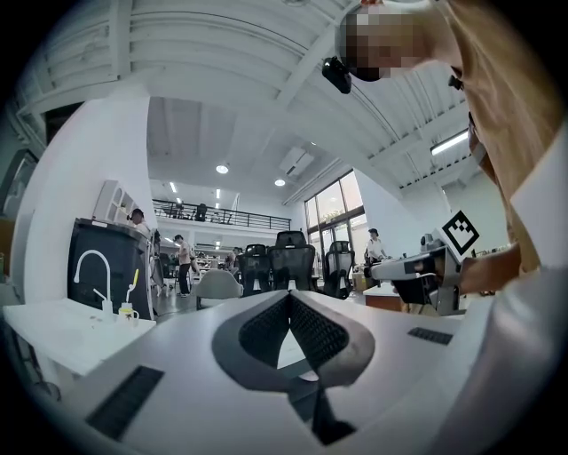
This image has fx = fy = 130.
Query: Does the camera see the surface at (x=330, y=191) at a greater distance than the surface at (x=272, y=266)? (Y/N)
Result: Y.
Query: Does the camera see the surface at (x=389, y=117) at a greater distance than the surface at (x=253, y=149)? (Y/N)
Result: N.
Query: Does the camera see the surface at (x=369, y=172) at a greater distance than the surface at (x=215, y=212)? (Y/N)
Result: N.
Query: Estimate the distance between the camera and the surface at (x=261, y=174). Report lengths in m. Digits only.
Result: 6.10
